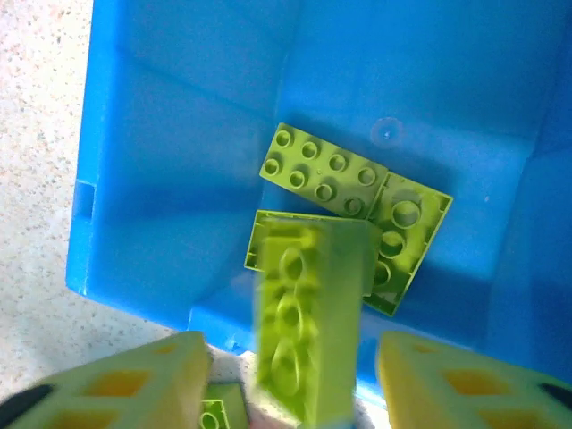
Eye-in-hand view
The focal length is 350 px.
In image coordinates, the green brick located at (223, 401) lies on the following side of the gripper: left.
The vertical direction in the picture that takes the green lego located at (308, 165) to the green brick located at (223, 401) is down.
